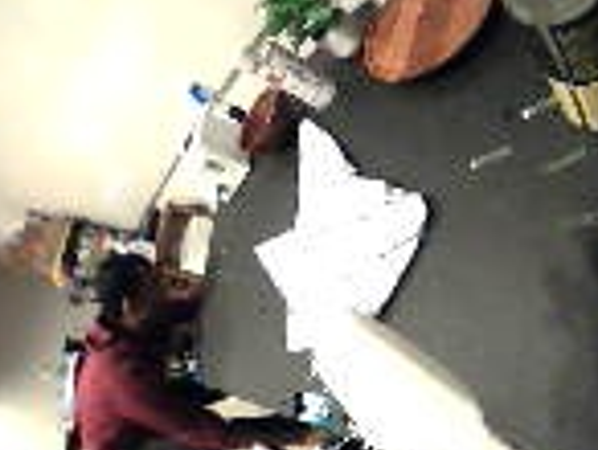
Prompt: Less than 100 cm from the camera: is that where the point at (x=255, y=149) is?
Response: yes

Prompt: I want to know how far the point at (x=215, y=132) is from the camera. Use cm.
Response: 91.2 cm

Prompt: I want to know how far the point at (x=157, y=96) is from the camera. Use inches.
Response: 42.4 in

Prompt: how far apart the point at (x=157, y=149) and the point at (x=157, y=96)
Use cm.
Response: 33.8 cm

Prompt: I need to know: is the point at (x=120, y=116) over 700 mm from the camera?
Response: yes

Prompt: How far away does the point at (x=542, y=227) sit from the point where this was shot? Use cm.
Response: 25.5 cm

